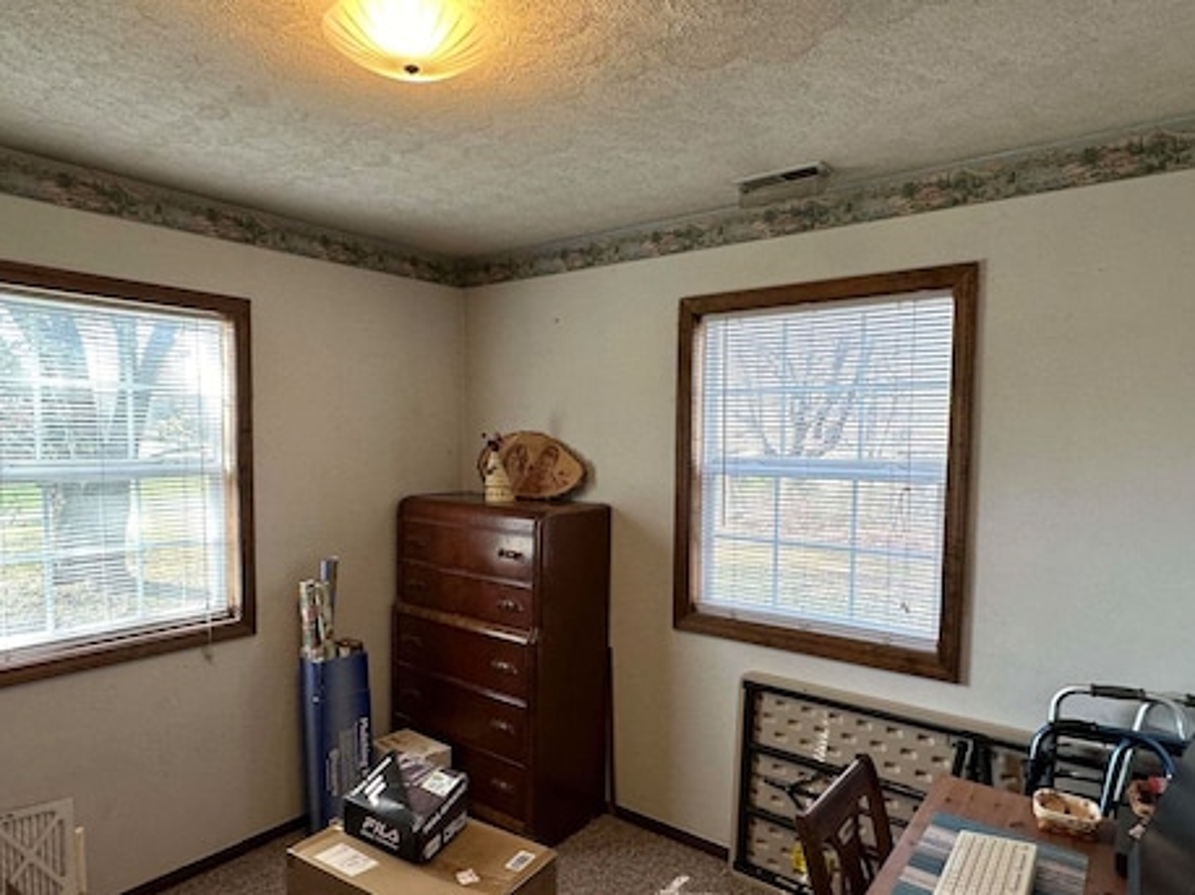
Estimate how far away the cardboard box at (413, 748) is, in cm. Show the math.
Opposite edges: (375, 739), (452, 754)
True size ~ 33.6 cm
Apparent size = sqrt((452 - 375)**2 + (754 - 739)**2) = 78 px
Focal length ~ 740 px
Distance from the camera = focal length * true size / apparent size = 740 * 33.6 / 78 = 318.8 cm
